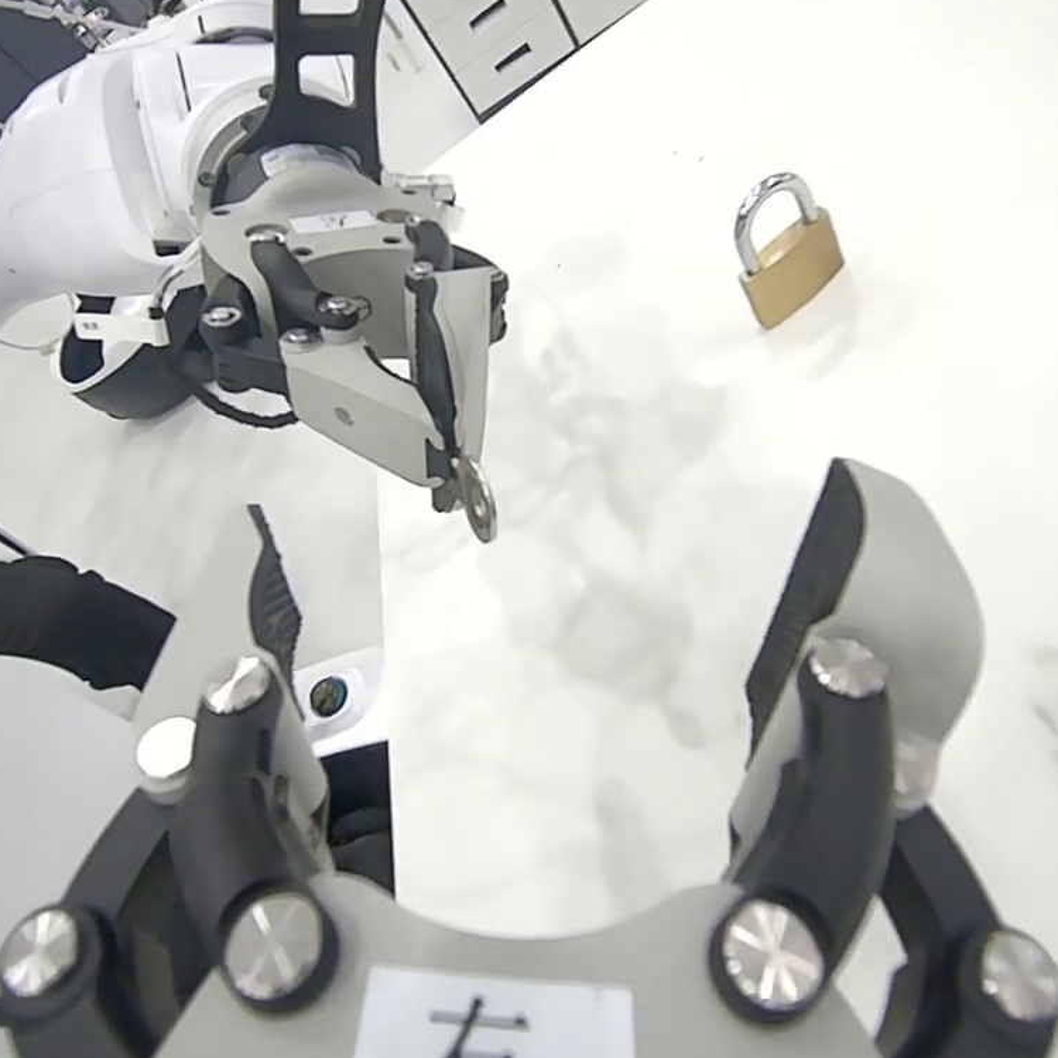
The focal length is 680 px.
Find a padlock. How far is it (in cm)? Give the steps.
Position in the image: (790, 257)
Edge pixels: (741, 265), (832, 225)
Span in the image = √((832 − 741)² + (265 − 225)²) = 99 px
Actual span ≈ 4.1 cm
Depth = focal length × actual span ÷ span in the image = 680 × 4.1 ÷ 99 = 28.2 cm
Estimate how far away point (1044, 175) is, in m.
0.262
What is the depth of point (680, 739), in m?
0.237
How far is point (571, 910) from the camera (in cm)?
23.0
